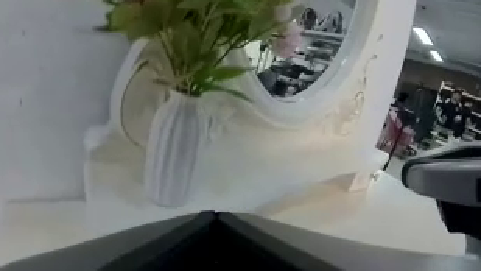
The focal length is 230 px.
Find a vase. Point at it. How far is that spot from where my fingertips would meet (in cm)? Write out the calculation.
Where the fingertips would meet: at (226, 210), depth ≈ 11.0 cm
Vase: at (173, 150), depth ≈ 22.6 cm
Forward = object depth - fingertip depth = 22.6 - 11.0 = 11.6 cm
Right of the fingertips ≈ -4.4 cm
Down from the fingertips ≈ -0.7 cm
Total distance = sqrt(forward^2 + right^2 + down^2) = sqrt(11.6^2 + (-4.4)^2 + (-0.7)^2) = 12.4 cm
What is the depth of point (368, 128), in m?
0.69
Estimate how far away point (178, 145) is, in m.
0.22
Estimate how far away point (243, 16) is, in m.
0.21
